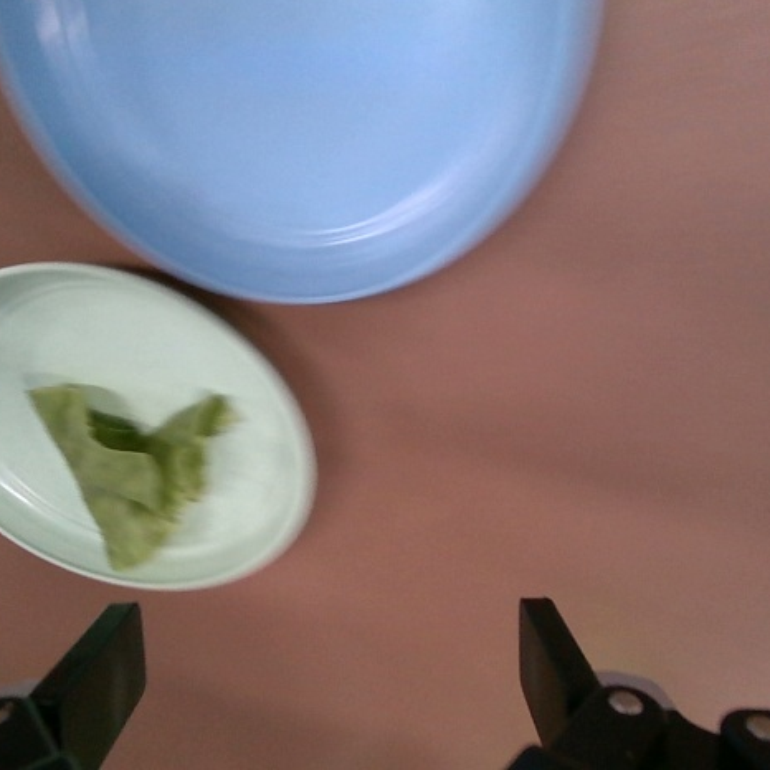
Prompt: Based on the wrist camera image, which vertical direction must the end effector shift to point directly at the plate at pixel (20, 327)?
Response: up

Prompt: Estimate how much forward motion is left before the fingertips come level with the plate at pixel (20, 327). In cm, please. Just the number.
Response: 15.3

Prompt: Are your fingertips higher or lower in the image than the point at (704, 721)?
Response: higher

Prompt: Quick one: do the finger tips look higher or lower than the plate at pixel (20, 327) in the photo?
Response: lower

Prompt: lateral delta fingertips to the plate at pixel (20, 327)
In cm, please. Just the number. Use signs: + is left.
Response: 15.9

